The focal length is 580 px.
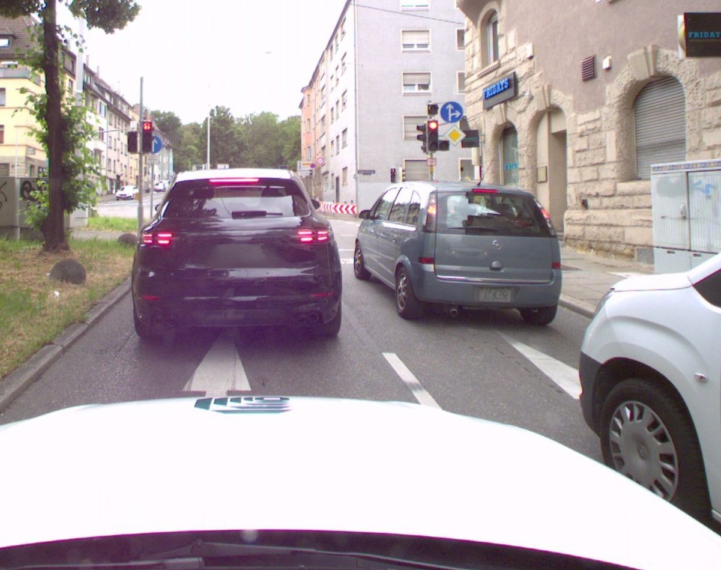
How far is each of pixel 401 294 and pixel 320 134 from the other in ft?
158

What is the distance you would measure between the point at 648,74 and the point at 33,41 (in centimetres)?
1049

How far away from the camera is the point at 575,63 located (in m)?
12.7

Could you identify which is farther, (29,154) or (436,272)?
(29,154)

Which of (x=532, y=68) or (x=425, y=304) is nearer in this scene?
(x=425, y=304)

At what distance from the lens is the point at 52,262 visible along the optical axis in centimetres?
864

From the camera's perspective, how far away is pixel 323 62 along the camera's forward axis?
5105cm

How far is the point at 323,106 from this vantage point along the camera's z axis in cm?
5108

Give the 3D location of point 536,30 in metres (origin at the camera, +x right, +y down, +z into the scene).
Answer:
(4.04, -5.91, 14.04)

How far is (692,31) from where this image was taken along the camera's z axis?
873 cm

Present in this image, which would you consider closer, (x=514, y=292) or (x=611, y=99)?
(x=514, y=292)

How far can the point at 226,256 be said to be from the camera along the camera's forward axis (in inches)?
194

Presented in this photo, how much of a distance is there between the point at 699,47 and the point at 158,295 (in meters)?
8.20

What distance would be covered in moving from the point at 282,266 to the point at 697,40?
7252 mm

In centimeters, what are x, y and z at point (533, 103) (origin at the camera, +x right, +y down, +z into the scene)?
(399, -432, 1451)

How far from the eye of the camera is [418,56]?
118ft

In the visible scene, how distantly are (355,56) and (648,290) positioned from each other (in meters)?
35.8

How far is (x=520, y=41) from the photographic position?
48.6ft

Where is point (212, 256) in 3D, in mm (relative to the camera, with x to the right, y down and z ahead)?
(-1260, -228, 4842)

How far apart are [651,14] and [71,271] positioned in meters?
10.2

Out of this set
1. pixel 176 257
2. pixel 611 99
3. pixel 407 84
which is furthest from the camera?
pixel 407 84

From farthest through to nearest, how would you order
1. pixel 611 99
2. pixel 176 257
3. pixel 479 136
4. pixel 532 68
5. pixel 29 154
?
pixel 29 154 → pixel 479 136 → pixel 532 68 → pixel 611 99 → pixel 176 257

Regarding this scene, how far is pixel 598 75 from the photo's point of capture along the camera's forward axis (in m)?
11.9
